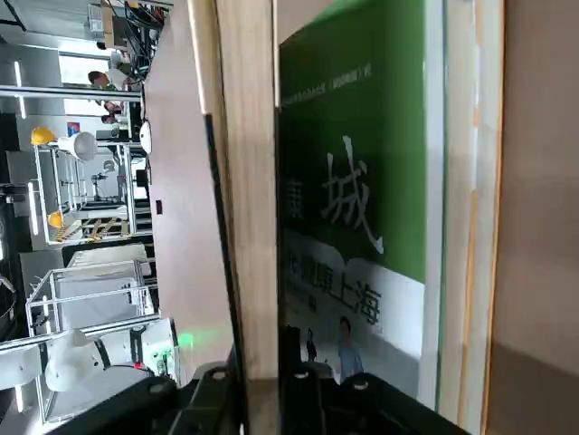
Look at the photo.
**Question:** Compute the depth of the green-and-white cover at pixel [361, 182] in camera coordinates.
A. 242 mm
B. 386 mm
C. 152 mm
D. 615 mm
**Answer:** C

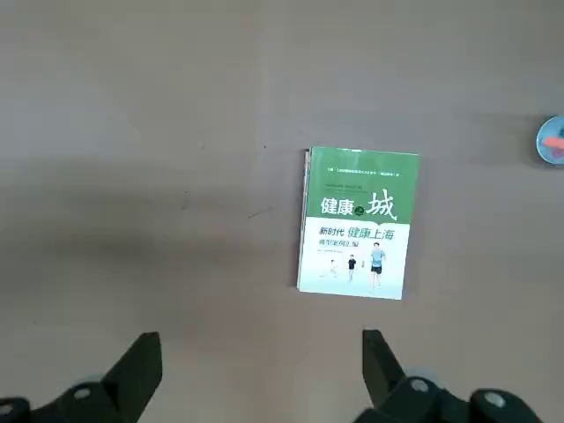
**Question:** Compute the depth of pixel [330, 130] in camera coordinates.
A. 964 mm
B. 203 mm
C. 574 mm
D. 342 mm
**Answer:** C

